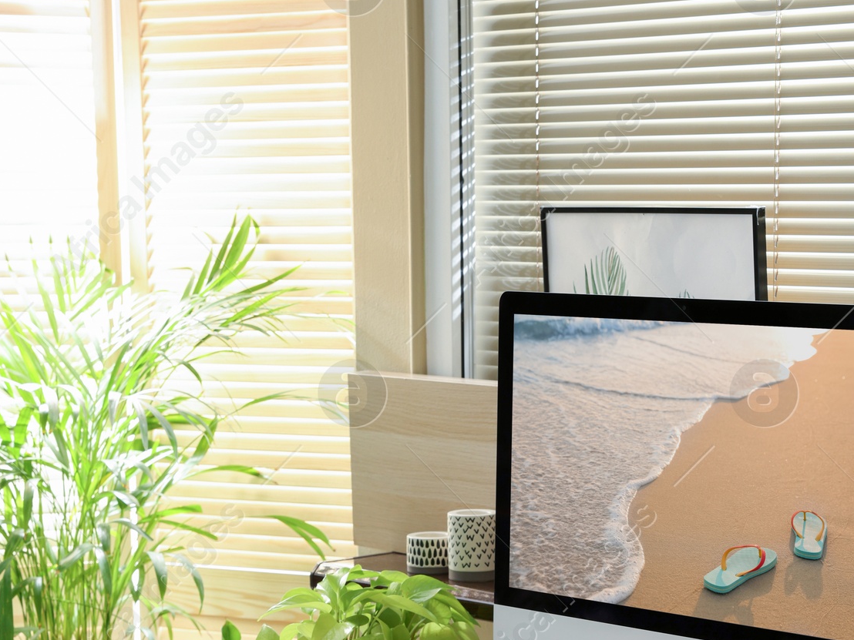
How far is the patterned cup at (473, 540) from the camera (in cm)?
284.2
